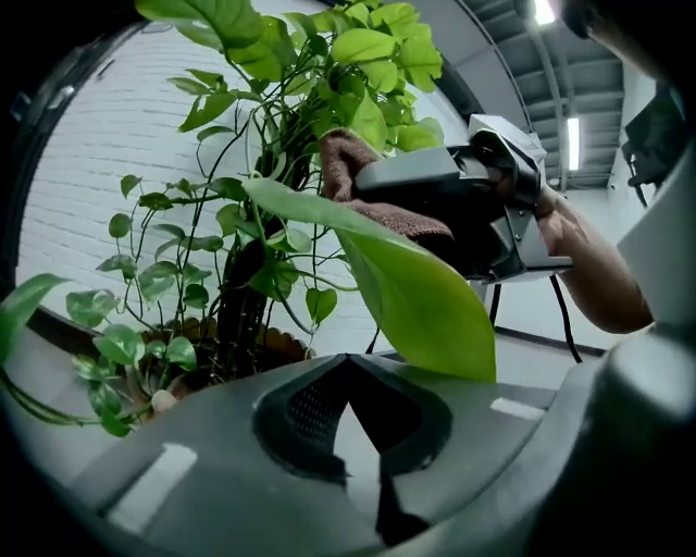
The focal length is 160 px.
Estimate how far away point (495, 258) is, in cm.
10.4
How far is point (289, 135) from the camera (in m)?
0.266
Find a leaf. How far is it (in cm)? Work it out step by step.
Position in the image: (322, 302)
Edges: (321, 291), (321, 321)
Size in the image = 321 - 291 = 30 px
Actual size ~ 6.8 cm
Distance = focal length * actual size / size in the image = 160 * 6.8 / 30 = 36.3 cm
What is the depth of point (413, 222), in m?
0.091
